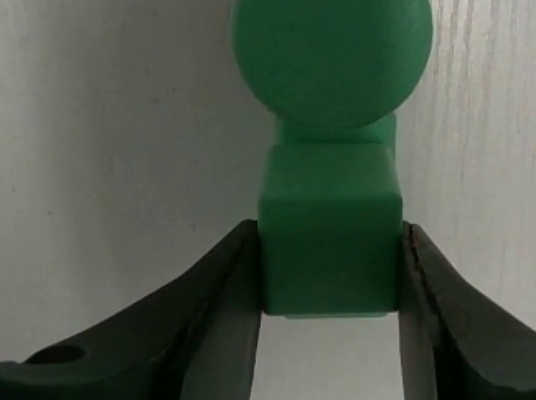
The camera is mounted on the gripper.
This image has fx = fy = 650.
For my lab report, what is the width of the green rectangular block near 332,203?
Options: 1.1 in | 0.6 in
1.1 in

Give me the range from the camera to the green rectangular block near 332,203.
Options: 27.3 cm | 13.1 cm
13.1 cm

